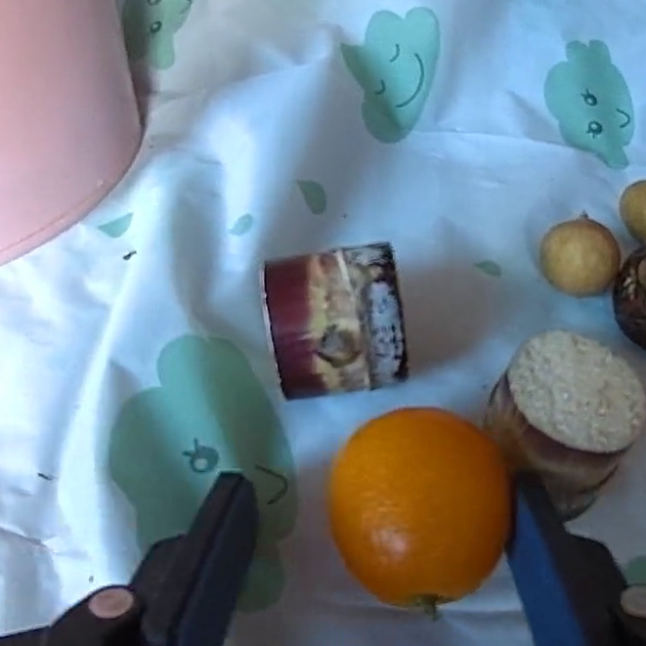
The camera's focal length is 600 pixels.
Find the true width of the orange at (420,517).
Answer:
3.4 centimetres.
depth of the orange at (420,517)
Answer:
10.0 centimetres.
